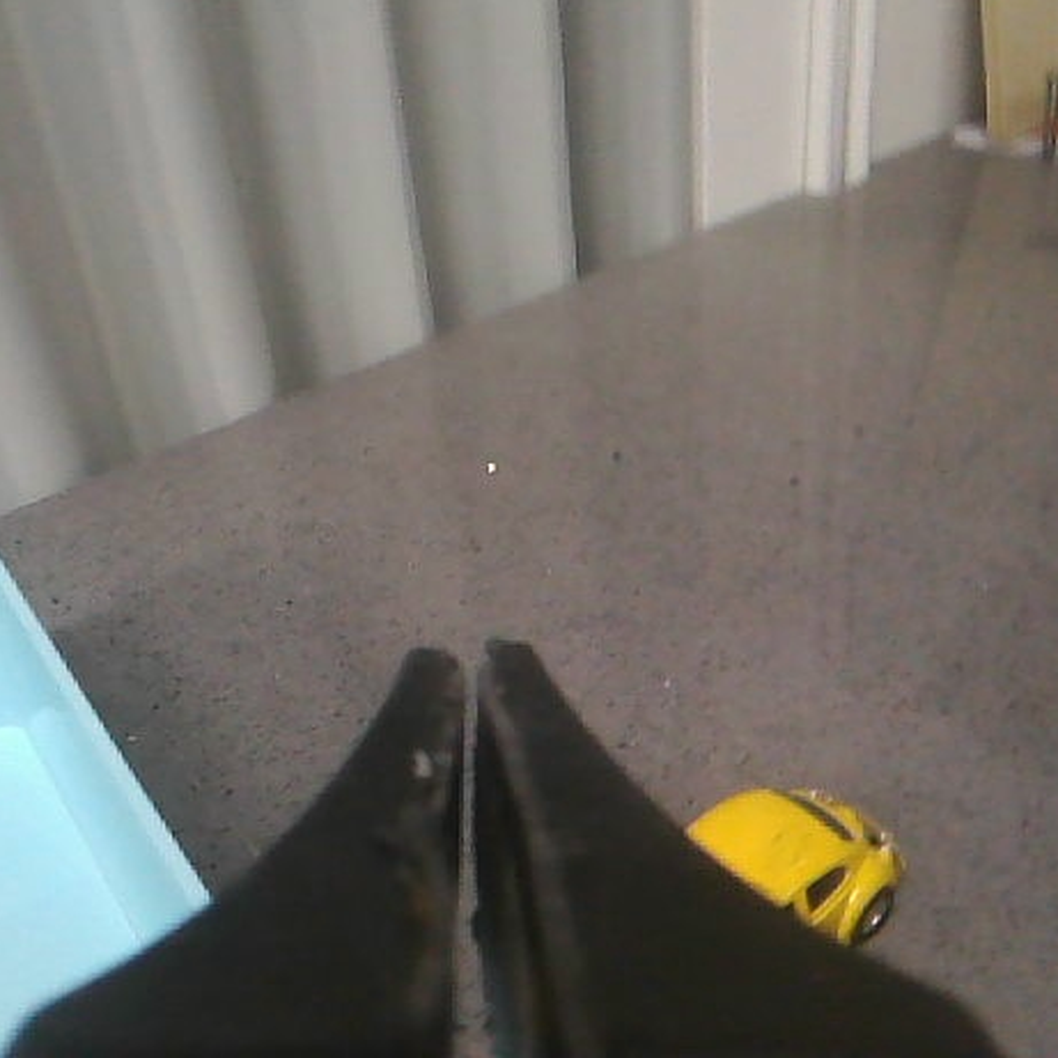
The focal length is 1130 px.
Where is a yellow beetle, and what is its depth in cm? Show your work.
Pixel: (813, 852)
Edge pixels: (730, 799), (892, 907)
Size in pixels = √((892 − 730)² + (907 − 799)²) = 195 px
Actual size ≈ 5.6 cm
Depth = focal length × actual size / size in pixels = 1130 × 5.6 / 195 = 32.5 cm
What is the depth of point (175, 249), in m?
0.616
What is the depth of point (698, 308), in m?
0.732
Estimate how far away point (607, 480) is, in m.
0.562
